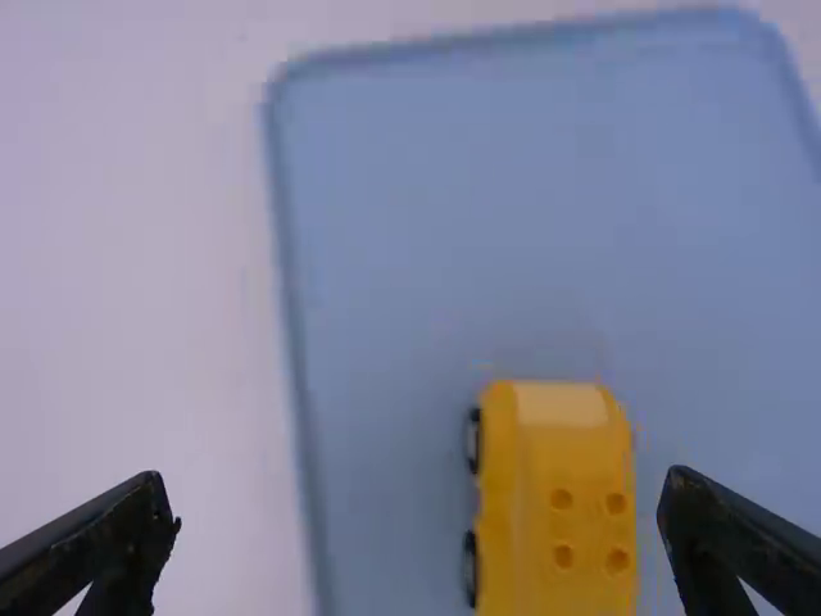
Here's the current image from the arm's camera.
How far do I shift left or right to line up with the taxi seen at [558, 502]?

4.6 cm to the right

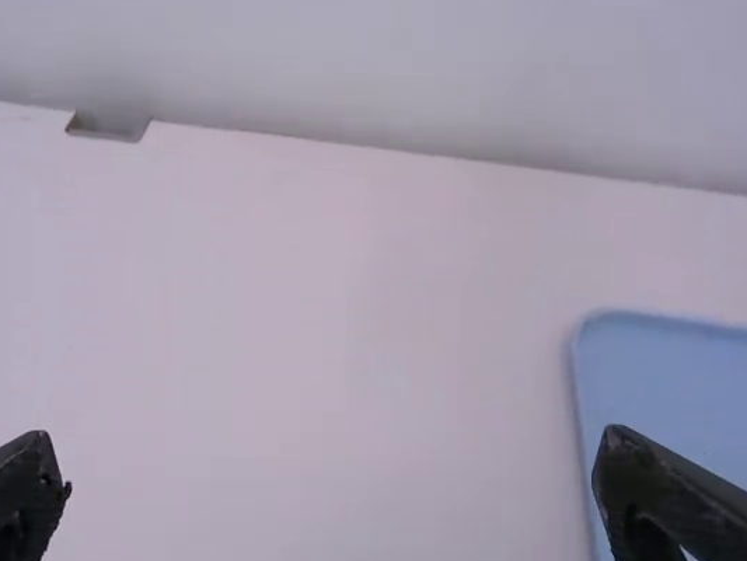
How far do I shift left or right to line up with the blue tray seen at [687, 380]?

21.6 cm to the right

